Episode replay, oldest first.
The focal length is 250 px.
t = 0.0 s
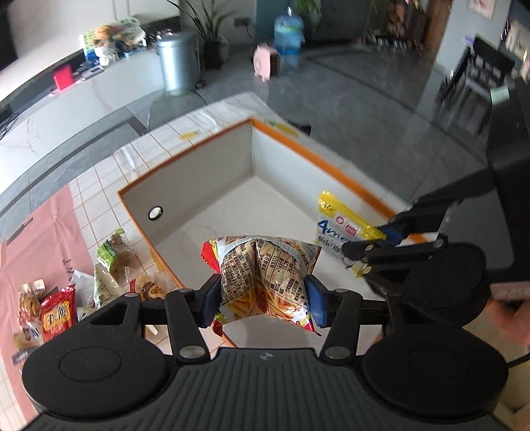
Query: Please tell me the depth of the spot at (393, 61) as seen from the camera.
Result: ~238.4 centimeters.
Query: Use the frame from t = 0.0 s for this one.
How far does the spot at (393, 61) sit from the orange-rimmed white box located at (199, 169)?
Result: ~334.2 centimeters.
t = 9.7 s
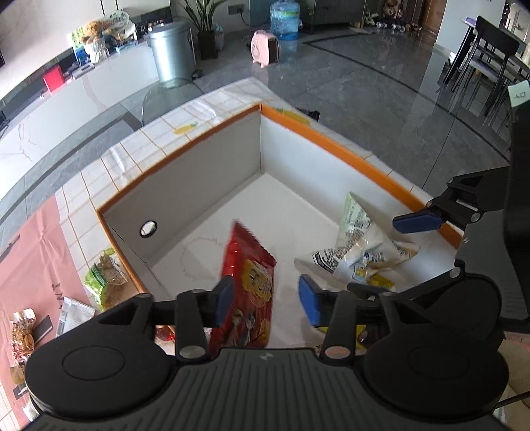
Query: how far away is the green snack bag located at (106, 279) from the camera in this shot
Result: ~22.6 centimeters.
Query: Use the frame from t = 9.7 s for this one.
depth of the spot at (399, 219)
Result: ~19.2 centimeters.
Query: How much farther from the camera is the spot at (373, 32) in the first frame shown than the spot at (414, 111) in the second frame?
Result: 141.2 centimeters.
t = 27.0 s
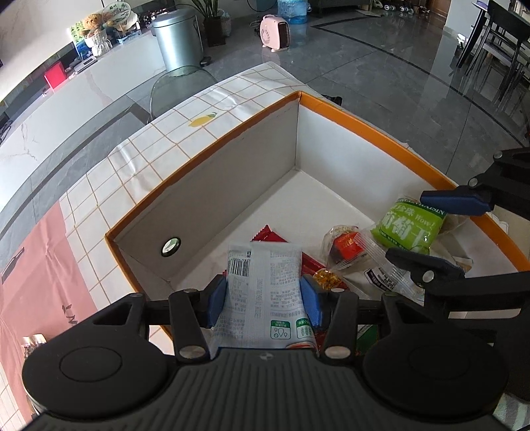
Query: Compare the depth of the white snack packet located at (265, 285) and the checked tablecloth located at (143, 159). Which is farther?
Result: The checked tablecloth.
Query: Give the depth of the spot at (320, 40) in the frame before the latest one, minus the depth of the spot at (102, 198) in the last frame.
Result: 156.9 centimeters.
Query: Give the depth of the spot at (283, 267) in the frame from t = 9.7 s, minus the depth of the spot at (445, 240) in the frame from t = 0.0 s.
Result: 17.2 centimeters.
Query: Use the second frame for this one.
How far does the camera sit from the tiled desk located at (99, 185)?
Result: ~34.9 centimeters.
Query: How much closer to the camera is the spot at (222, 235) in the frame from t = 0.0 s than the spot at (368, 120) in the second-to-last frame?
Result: 78.0 centimeters.
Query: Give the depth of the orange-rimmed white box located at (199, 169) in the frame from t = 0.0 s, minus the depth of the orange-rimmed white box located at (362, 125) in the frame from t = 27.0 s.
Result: 13.1 centimeters.
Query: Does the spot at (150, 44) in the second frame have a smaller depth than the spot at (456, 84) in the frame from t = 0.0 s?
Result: Yes.
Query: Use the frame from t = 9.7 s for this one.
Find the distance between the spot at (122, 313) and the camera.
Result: ~8.0 centimeters.
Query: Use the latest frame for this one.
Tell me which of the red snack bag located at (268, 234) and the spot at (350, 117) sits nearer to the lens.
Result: The spot at (350, 117).
